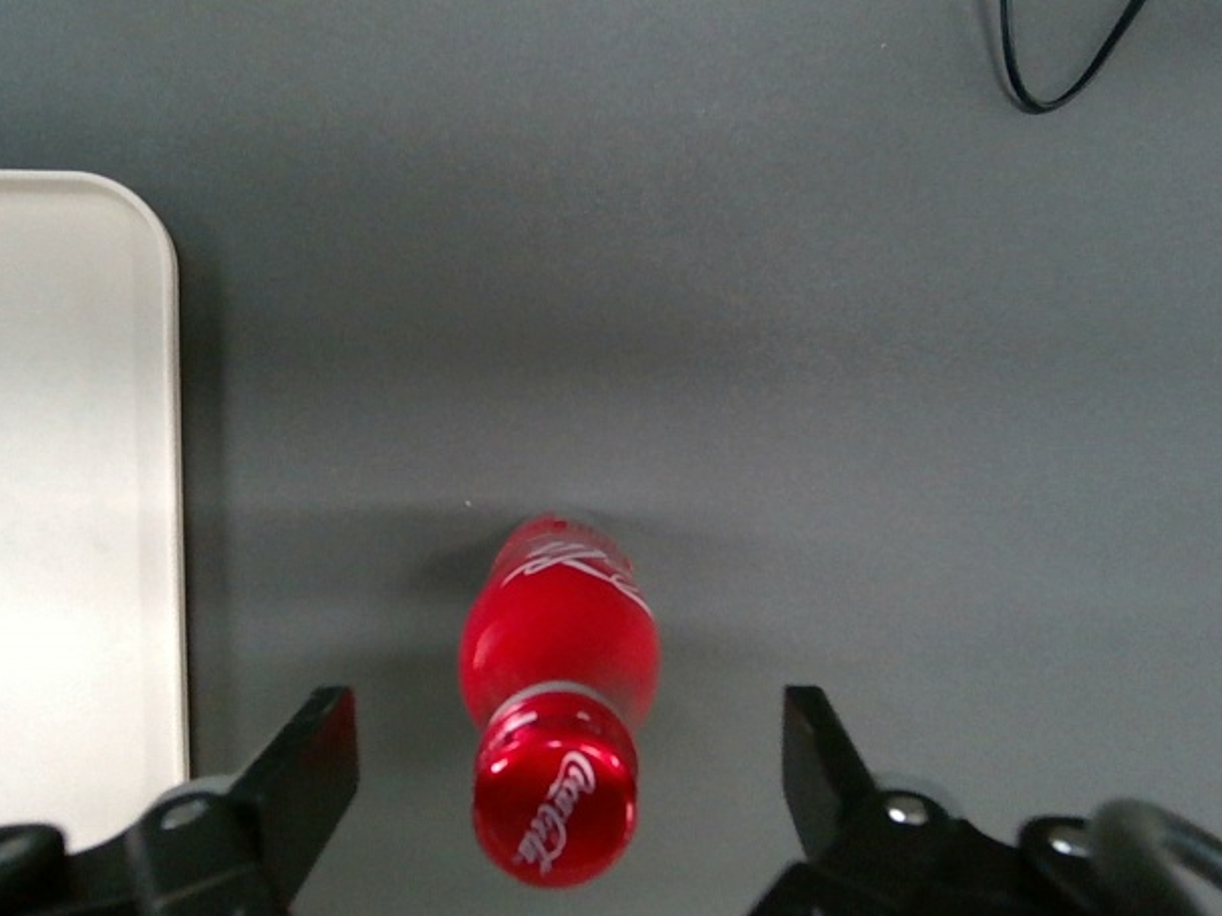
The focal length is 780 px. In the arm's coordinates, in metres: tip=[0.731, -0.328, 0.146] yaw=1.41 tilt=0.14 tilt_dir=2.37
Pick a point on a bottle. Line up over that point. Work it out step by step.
Bottle: pixel (558, 649)
Spot straight below the gripper: (560, 704)
Offset right in the image ≈ 0.000 m
Offset up in the image ≈ 0.009 m
Image right, in the arm's axes = (cos(yaw), sin(yaw)) = (cos(1.41), sin(1.41)) = (0.160, 0.987)
Image up, in the arm's axes = (-sin(yaw), cos(yaw)) = (-0.987, 0.160)
Move = offset right × image right + offset up × image up = 0.000 × (0.160, 0.987) + 0.009 × (-0.987, 0.160) = (-0.009, 0.001) m
Goal = tip + move = (0.731, -0.328) + (-0.009, 0.001) = (0.722, -0.327) m
Length of the move = √((-0.009)² + 0.001²) = 0.009 m
Lined up before moving (within 0.02 m)? 0.009 < 0.02, so yes
